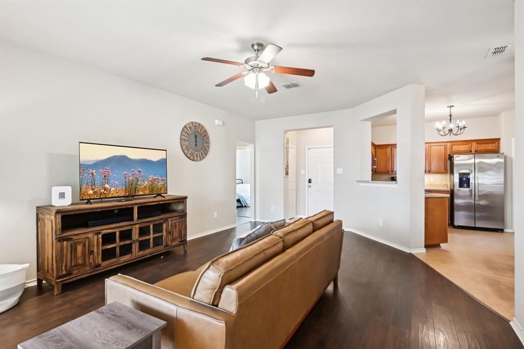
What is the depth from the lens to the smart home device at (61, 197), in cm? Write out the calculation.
Edges: (51, 196), (71, 196)
Actual size parallel to the image plane ≈ 25.2 cm
Apparent size = 71 − 51 = 20 px
Focal length ≈ 250 px
Distance from the camera = focal length × actual size ÷ apparent size = 250 × 25.2 ÷ 20 = 315.0 cm
